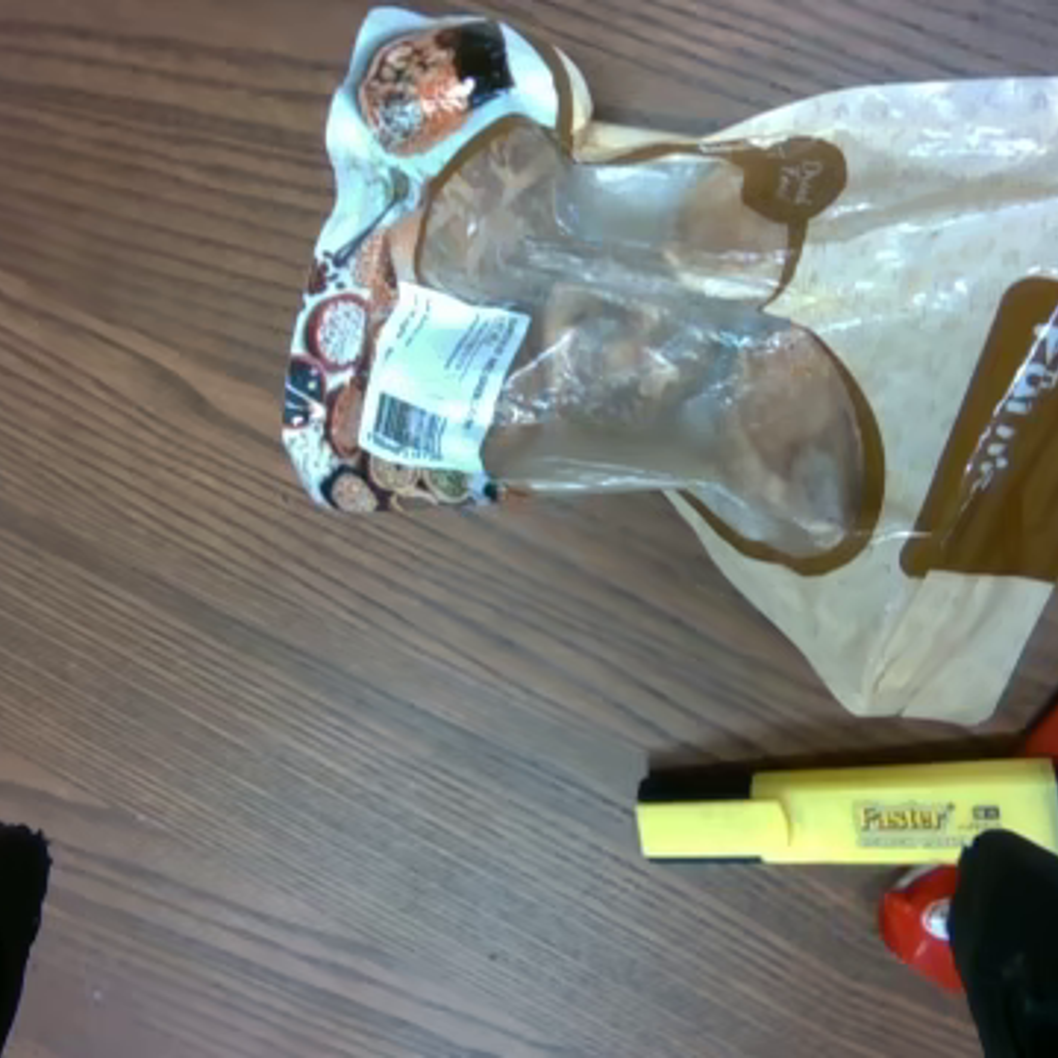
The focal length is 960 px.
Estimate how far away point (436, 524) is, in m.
0.284
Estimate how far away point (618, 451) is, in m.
0.238
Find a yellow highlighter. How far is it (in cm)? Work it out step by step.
Pixel: (903, 812)
Opposite edges: (868, 768), (870, 862)
Apparent size = √((870 - 868)² + (862 - 768)²) = 94 px
True size ≈ 2.5 cm
Distance from the camera = focal length × true size / apparent size = 960 × 2.5 / 94 = 25.5 cm
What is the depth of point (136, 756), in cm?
33.1
